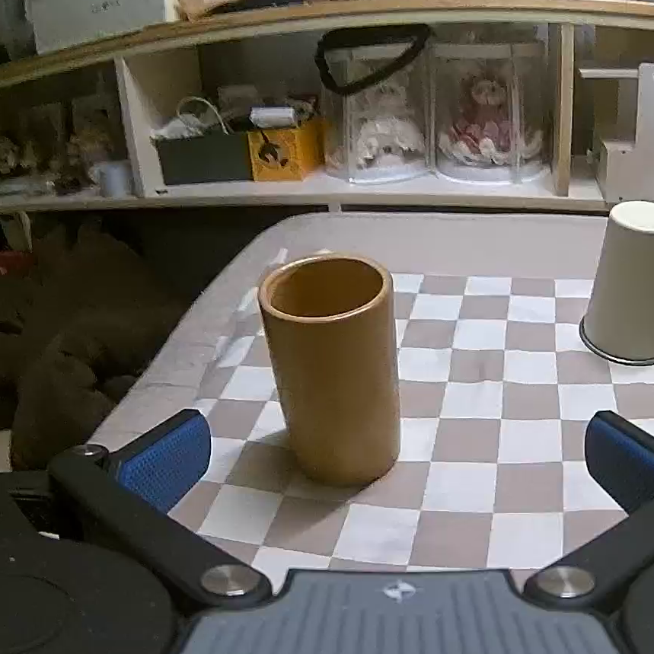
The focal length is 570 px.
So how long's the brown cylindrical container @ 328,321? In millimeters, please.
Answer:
Around 136 mm long.
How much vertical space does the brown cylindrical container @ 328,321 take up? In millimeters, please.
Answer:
It's 120 mm tall.
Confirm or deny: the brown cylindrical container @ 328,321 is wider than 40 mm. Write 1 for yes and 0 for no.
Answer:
1
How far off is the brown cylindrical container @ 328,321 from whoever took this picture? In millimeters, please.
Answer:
Looks like 270 mm.
